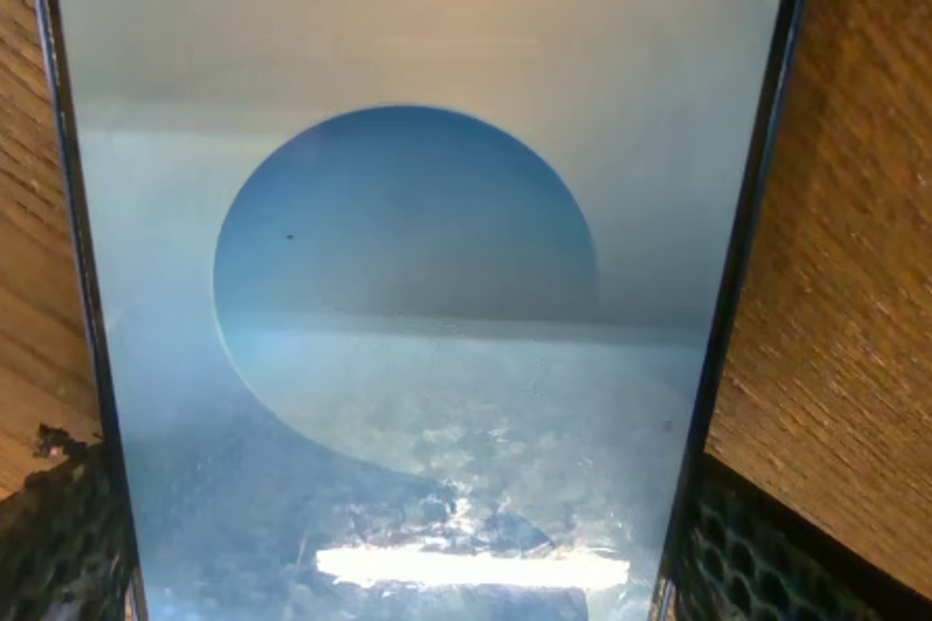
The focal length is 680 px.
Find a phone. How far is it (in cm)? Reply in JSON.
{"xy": [418, 78], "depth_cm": 6.5}
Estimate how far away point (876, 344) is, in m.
0.093
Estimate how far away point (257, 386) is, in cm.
8.0
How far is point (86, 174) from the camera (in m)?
0.069
